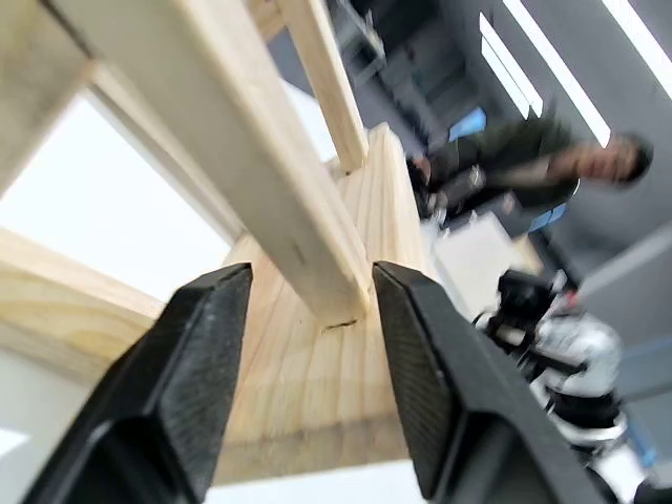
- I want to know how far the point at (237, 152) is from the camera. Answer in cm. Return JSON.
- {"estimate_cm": 7.1}
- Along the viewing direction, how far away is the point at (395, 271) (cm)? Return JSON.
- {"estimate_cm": 8.0}
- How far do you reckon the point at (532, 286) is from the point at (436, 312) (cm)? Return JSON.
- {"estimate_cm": 28.0}
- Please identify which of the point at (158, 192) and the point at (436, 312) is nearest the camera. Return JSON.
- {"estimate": "point at (436, 312)"}
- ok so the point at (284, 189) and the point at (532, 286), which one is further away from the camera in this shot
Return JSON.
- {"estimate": "point at (532, 286)"}
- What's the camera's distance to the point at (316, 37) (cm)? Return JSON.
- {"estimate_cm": 19.4}
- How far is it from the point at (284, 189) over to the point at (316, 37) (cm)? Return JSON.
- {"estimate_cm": 16.8}
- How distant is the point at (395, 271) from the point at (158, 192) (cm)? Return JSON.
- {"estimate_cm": 19.5}
